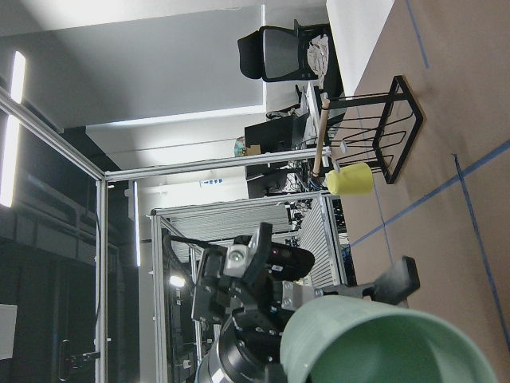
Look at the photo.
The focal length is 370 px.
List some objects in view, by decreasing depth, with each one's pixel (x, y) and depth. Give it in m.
- black office chair: [269, 53]; 3.193 m
- beige cloth: [317, 53]; 3.041 m
- black metal mug rack: [386, 152]; 0.904 m
- yellow cup: [357, 179]; 0.817 m

